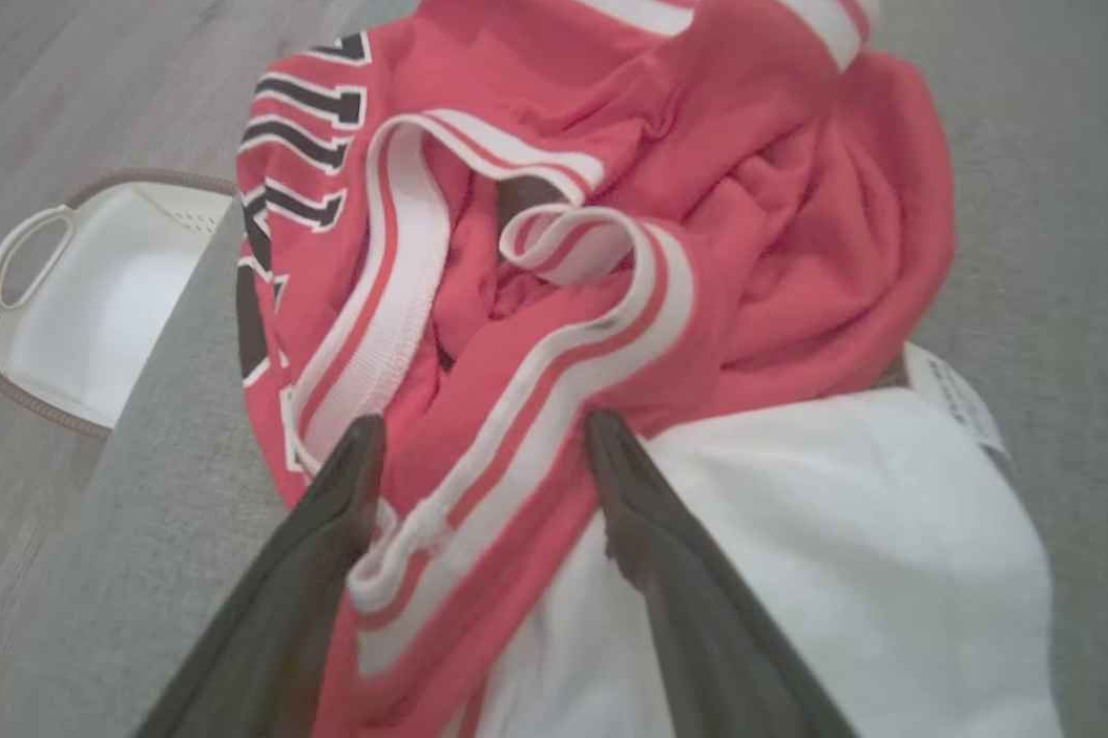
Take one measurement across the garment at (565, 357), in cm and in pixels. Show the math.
Actual size ≈ 15.4 cm
Opposite edges: (243, 360), (895, 355)
Apparent size = √((895 − 243)² + (360 − 355)²) = 652 px
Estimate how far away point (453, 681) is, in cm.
8.9
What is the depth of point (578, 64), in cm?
14.0
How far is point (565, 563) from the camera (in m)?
0.089
